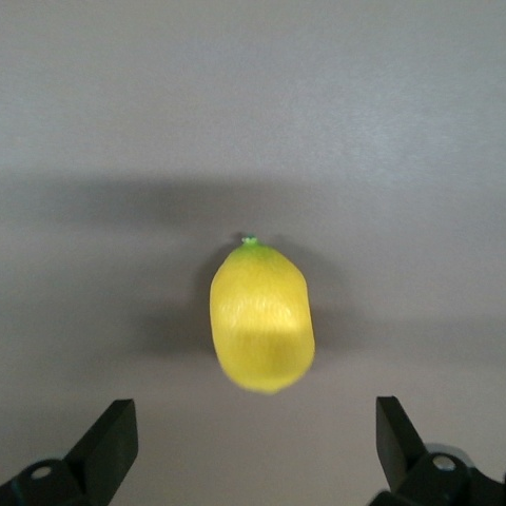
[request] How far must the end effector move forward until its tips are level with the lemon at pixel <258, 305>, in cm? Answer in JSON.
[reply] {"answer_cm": 5.1}
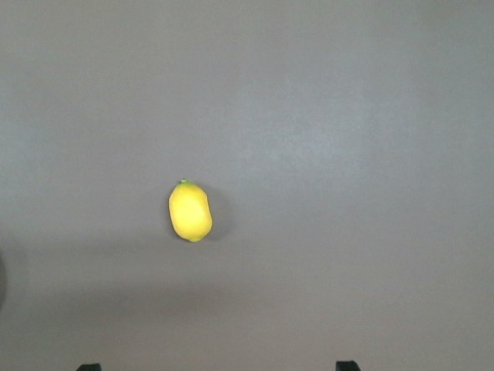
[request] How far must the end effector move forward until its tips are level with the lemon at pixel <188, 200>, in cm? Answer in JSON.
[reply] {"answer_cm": 41.0}
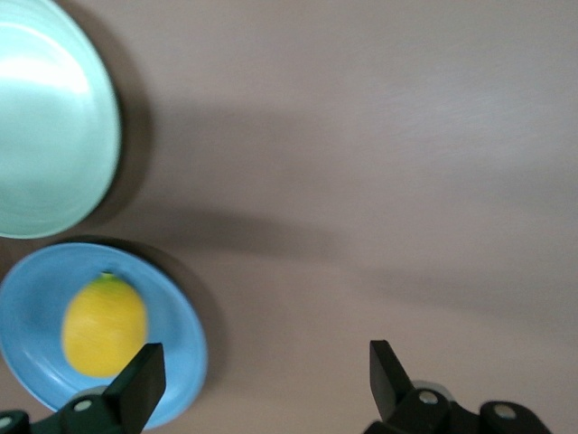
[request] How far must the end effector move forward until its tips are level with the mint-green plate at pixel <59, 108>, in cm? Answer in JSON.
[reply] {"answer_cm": 13.7}
